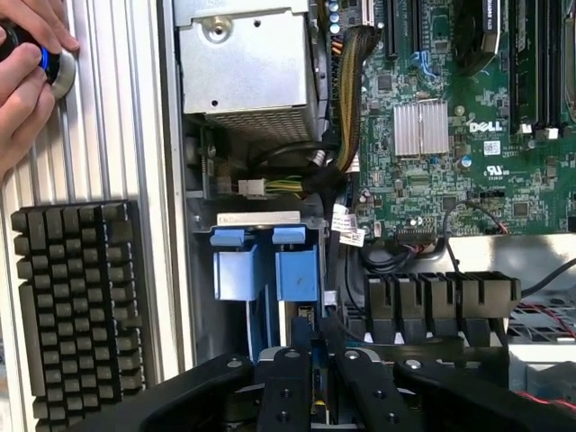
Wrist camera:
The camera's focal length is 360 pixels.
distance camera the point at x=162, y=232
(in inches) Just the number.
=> 14
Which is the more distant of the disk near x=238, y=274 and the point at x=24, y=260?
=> point at x=24, y=260
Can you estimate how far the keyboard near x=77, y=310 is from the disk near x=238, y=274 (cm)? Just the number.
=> 24
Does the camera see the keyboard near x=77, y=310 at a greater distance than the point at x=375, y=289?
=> yes
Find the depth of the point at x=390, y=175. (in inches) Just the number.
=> 12
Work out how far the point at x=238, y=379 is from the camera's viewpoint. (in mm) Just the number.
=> 96
